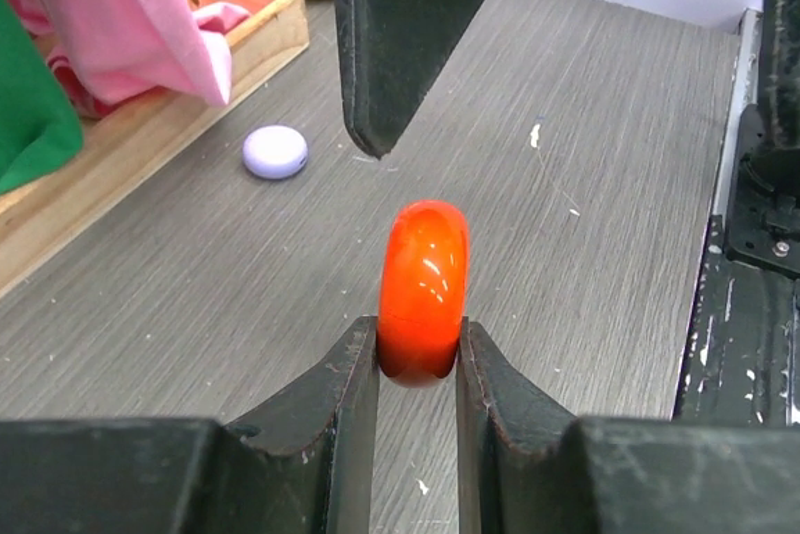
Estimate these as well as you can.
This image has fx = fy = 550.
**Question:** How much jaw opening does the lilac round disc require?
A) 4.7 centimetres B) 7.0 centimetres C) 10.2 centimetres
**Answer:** A

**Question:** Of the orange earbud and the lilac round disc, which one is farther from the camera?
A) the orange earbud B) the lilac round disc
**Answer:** B

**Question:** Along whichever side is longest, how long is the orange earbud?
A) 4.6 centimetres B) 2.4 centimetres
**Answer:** A

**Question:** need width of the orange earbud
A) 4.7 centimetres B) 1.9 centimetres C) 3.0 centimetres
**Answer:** B

